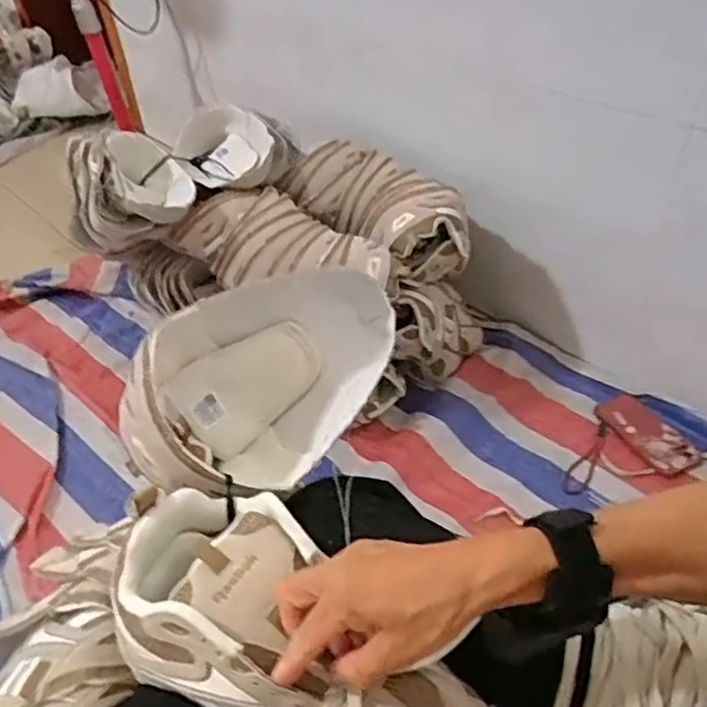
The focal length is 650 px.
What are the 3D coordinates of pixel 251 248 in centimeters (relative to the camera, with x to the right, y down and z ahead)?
(-14.7, -15.1, 93.4)

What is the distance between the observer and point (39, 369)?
1202 mm

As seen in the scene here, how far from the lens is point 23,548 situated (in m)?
0.916

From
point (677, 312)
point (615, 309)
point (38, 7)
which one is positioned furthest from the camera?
point (38, 7)

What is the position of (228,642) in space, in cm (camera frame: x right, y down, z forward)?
(-7.0, 16.3, 36.7)

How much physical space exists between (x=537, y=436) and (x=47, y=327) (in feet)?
3.154

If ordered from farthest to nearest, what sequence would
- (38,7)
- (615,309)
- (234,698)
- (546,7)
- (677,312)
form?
(38,7) → (615,309) → (677,312) → (546,7) → (234,698)

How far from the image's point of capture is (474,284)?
3.836ft

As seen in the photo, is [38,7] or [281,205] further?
[38,7]

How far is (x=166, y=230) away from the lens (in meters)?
1.016

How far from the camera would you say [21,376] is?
120.5cm

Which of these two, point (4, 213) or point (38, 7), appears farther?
point (38, 7)

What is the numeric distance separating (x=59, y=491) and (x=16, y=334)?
0.437 meters

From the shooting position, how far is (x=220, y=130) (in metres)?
1.159

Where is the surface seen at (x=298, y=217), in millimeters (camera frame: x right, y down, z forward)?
(-84, -206, 988)

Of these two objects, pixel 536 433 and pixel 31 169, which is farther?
pixel 31 169

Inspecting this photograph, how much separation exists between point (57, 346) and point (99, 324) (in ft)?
0.305

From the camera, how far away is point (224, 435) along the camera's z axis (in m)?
0.559

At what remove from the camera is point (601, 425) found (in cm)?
101.1

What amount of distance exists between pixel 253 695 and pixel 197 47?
1.518 m

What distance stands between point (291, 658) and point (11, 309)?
122.3cm

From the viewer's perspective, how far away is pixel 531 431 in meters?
1.017

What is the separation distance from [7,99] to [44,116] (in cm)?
21.4
